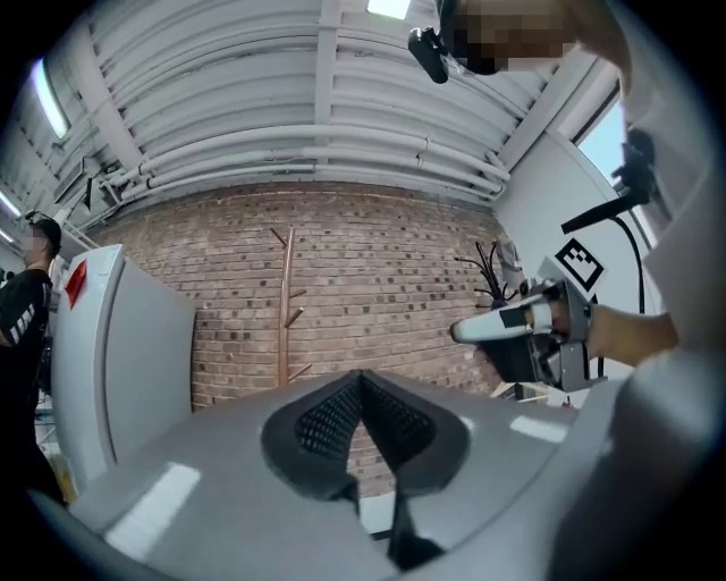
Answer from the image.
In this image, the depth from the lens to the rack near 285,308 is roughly 54.9cm.
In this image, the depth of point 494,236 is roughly 141.8cm.
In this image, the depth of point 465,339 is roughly 15.0cm.
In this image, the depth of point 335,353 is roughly 83.3cm.
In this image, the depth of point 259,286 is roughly 87.7cm.
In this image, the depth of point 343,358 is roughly 83.2cm.
